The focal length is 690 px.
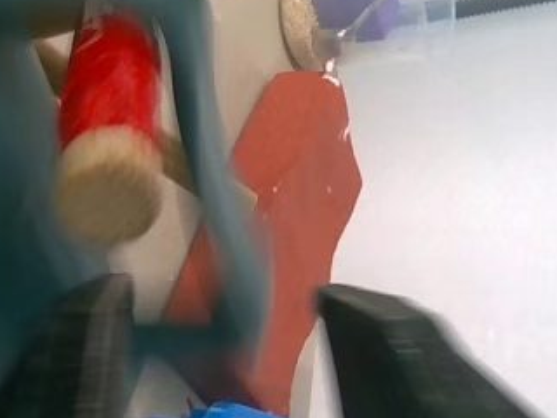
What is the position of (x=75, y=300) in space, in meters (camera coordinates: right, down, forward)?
(-0.025, 0.011, 0.084)

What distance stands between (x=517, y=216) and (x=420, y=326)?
2.352ft

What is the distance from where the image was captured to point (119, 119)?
0.081 metres

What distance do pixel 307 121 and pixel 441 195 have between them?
346 millimetres

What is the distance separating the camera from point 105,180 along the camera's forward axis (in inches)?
3.08

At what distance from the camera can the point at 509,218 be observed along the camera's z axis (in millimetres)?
765

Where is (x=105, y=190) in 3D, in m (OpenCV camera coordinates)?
(-0.020, -0.002, 0.079)

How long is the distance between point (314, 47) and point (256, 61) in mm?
61

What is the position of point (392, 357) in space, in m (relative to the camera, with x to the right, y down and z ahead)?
(0.012, 0.017, 0.078)

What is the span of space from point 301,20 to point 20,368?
51.0 centimetres

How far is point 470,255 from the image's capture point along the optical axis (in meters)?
0.767

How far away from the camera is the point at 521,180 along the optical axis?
0.774m

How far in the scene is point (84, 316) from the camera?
80 millimetres

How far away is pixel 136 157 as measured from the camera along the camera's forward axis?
79 mm

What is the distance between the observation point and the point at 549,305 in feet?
2.359

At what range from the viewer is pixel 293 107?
1.664ft
